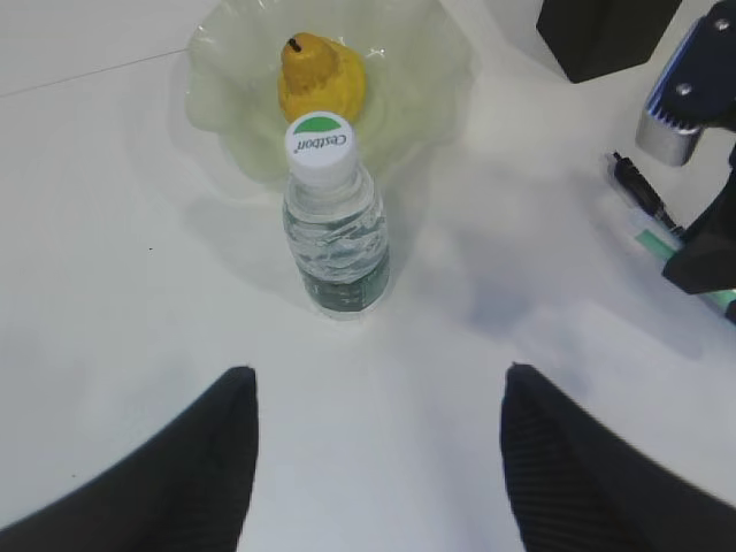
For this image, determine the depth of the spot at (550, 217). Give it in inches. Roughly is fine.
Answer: 17 inches
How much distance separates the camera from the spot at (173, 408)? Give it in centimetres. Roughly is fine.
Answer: 38 centimetres
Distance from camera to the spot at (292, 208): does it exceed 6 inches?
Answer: yes
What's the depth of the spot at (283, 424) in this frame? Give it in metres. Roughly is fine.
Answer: 0.37 metres
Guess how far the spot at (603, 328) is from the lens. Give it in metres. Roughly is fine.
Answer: 0.39 metres
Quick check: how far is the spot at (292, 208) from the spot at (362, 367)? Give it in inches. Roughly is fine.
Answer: 6 inches
